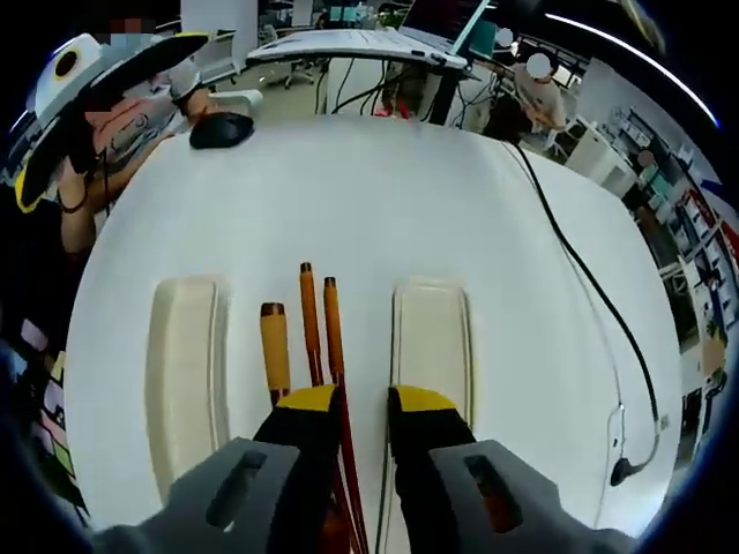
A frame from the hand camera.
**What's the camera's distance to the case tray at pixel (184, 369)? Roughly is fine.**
~5in

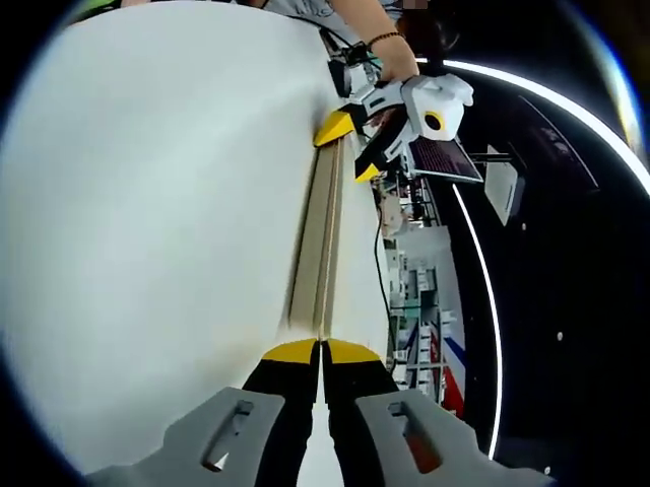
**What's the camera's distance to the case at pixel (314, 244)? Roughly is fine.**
~7in

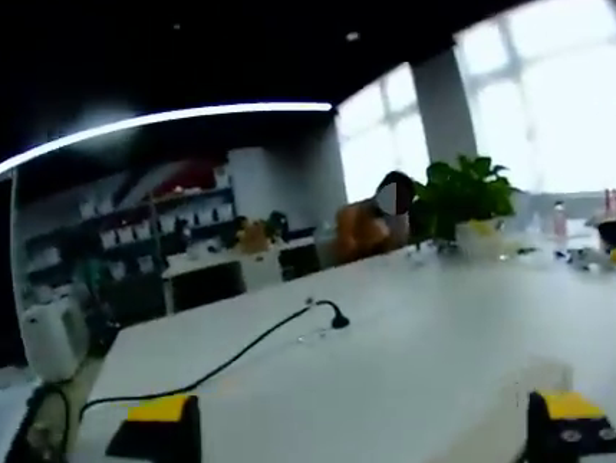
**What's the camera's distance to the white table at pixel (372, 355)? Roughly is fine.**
~17in

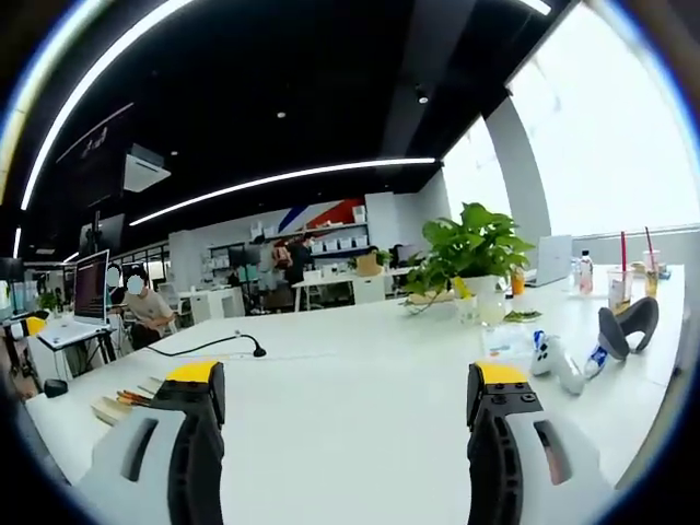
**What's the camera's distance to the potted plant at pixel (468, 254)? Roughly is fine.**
~24in

